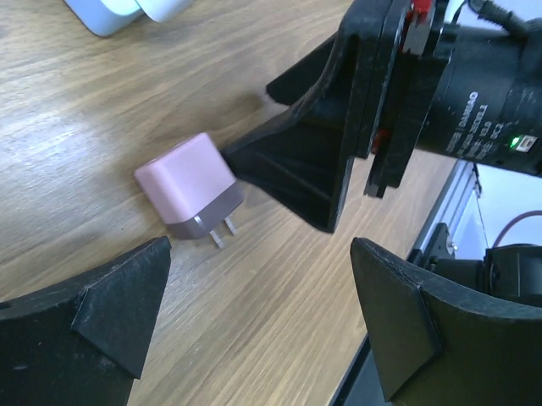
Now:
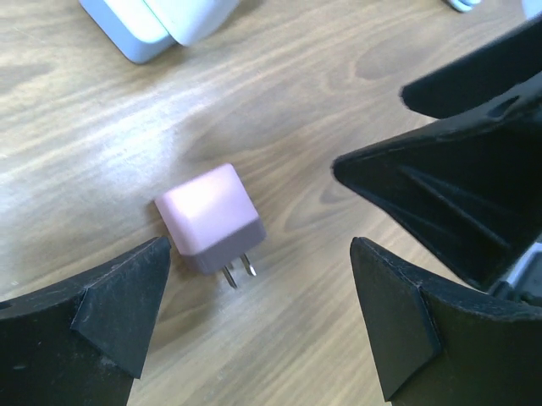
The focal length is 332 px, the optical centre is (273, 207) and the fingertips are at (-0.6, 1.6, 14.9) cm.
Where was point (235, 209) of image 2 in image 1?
[215, 175]
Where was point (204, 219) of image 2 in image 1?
[186, 189]
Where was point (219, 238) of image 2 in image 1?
[202, 206]
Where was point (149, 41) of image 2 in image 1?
[120, 13]
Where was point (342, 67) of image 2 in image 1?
[288, 56]
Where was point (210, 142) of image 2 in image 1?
[175, 122]
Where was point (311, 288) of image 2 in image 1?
[271, 260]
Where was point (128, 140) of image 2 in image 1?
[95, 116]
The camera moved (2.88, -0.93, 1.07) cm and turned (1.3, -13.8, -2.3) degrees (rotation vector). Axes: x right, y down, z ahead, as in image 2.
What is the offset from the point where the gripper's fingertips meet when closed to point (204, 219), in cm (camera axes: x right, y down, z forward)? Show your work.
In image 1: (186, 189)
Lens distortion: small
Corrected for the turn = (186, 189) rotated by (-1.3, 13.8, 2.3) degrees = (269, 195)
Parallax in x = 269 - 204 = 65 px
Pixels from centre = 269 - 273 = -4 px
Depth = (focal length · move right - pixels from centre · move ahead) / parallax = (332 · 2.88 - (-4) · 1.07) / 65 = (956.16 - (-4.28)) / 65 = 960.44 / 65 = 14.8 cm
Right of the camera = (x - centre x) · depth / focal length = (204 - 273) · 14.8 / 332 = -3.1 cm
Down from the camera = (y - centre y) · depth / focal length = (219 - 207) · 14.8 / 332 = 0.5 cm
Offset = (right, down, depth) - fingertips = (-3.1, 0.5, 14.8) - (-0.6, 1.6, 14.9) = (-2.5, -1.1, -0.1) cm
Is that point where the fingertips would close? maybe
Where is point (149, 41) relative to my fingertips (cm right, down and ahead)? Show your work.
In image 1: (120, 13)
Lens distortion: small
Corrected for the turn = (120, 13) rotated by (-1.3, 13.8, 2.3) degrees = (217, 33)
Parallax in x = 217 - 149 = 68 px
Pixels from centre = 217 - 273 = -56 px
Depth = (focal length · move right - pixels from centre · move ahead) / parallax = (332 · 2.88 - (-56) · 1.07) / 68 = (956.16 - (-59.92)) / 68 = 1016.08 / 68 = 14.9 cm
Right of the camera = (x - centre x) · depth / focal length = (149 - 273) · 14.9 / 332 = -5.6 cm
Down from the camera = (y - centre y) · depth / focal length = (41 - 207) · 14.9 / 332 = -7.5 cm
Offset = (right, down, depth) - fingertips = (-5.6, -7.5, 14.9) - (-0.6, 1.6, 14.9) = (-5.0, -9.1, 0.0) cm
Is that point where the fingertips would close? no
